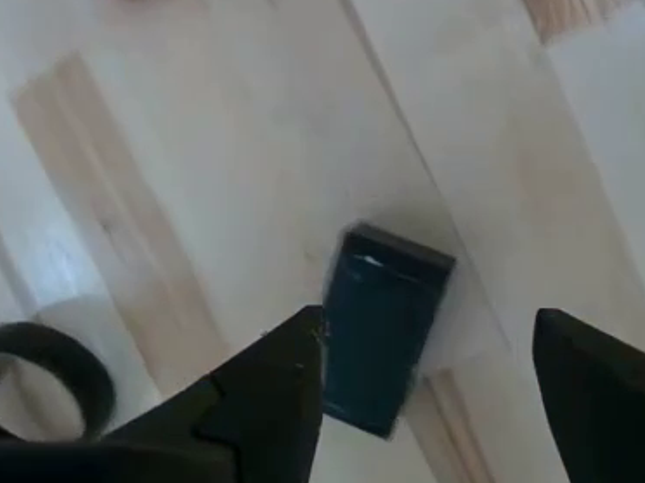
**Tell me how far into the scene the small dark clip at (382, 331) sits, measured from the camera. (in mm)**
170 mm

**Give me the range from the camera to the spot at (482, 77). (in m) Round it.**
0.16 m

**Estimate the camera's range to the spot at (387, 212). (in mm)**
178 mm

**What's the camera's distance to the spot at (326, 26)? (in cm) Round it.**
17 cm

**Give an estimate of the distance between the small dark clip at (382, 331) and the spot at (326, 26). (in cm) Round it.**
9 cm

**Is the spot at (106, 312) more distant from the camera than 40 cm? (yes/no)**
no

